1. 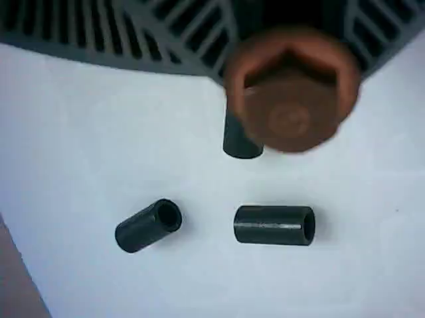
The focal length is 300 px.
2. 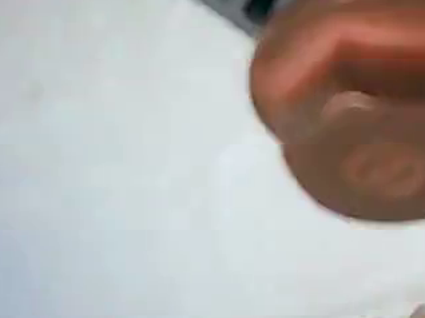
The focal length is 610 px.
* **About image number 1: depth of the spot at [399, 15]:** 0.064 m.
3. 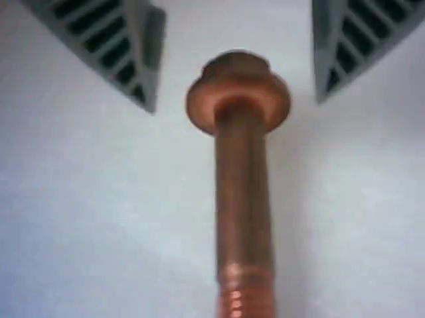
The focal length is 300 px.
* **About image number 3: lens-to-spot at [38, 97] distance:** 0.113 m.
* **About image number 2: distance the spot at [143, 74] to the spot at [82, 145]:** 0.056 m.
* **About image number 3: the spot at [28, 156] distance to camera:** 0.126 m.
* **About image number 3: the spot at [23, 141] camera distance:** 0.121 m.
